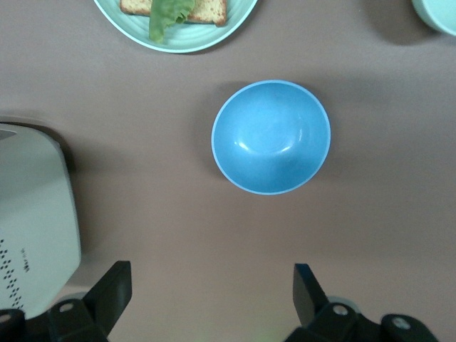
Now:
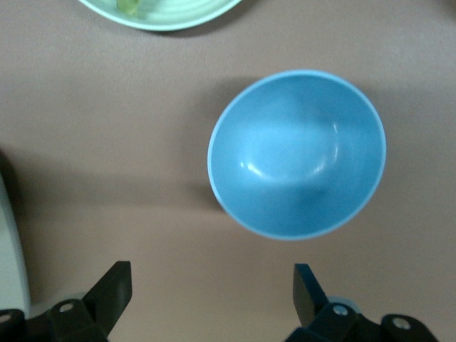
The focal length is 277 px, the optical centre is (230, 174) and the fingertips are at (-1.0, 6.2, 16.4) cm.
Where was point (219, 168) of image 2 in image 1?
[219, 146]
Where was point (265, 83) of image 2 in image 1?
[250, 87]
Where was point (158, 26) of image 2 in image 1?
[176, 49]
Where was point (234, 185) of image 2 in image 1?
[231, 158]
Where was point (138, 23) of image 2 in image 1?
[162, 48]
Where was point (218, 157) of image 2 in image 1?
[218, 139]
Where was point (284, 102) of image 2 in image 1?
[264, 99]
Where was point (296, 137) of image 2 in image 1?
[273, 123]
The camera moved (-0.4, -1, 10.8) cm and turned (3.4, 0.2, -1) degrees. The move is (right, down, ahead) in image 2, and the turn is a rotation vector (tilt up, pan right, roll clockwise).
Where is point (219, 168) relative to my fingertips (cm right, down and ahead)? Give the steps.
Same point in image 1: (219, 146)
Lens distortion: small
Without the rotation = (219, 146) rotated by (-3.4, -0.2, 1) degrees = (218, 162)
Shift in y = 162 - 168 = -6 px, too small to triangulate
Depth ~ 22.8 cm
Right of the camera = (x - centre x) * depth / focal length = (219 - 230) * 22.8 / 277 = -0.9 cm
Down from the camera = (y - centre y) * depth / focal length = (168 - 174) * 22.8 / 277 = -0.5 cm
Offset = (right, down, depth) - fingertips = (-0.9, -0.5, 22.8) - (-1.0, 6.2, 16.4) = (0.1, -6.7, 6.4) cm
Between the fingers? no
